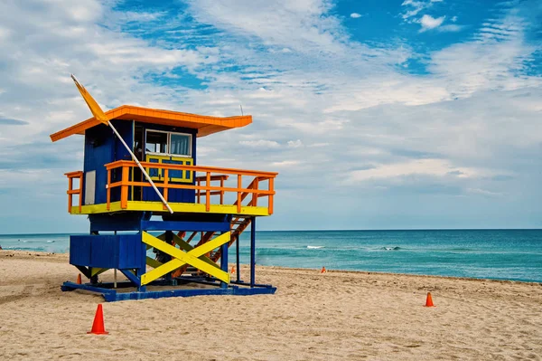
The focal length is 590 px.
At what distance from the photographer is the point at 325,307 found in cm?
1348

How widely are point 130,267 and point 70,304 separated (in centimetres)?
159

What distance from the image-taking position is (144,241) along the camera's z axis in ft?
45.3

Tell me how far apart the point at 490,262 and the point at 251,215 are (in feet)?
132

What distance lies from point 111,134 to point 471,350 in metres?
10.3

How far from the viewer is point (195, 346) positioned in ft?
29.0

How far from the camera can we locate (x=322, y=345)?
357 inches

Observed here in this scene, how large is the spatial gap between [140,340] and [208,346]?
119 centimetres

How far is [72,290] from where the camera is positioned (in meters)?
15.9

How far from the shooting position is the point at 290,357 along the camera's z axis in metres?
8.14

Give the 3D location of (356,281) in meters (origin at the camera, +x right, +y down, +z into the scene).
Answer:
(3.13, 3.71, 21.52)

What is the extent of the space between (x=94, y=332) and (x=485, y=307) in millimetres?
9251

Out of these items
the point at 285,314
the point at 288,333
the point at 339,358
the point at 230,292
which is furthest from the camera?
the point at 230,292

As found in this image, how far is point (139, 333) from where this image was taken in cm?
988

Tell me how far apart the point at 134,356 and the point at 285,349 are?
2197 millimetres

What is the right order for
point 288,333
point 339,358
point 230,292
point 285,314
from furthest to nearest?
point 230,292 > point 285,314 > point 288,333 > point 339,358

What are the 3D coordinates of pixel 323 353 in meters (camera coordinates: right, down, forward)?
(0.76, 2.49, 8.46)

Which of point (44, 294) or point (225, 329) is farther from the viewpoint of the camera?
point (44, 294)

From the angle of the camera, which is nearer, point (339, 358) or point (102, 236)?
point (339, 358)

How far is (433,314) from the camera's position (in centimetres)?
1277

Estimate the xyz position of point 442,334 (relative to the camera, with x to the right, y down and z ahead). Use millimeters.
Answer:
(2983, 2676, 10234)

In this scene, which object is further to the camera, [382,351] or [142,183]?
[142,183]

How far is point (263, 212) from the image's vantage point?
1555 centimetres
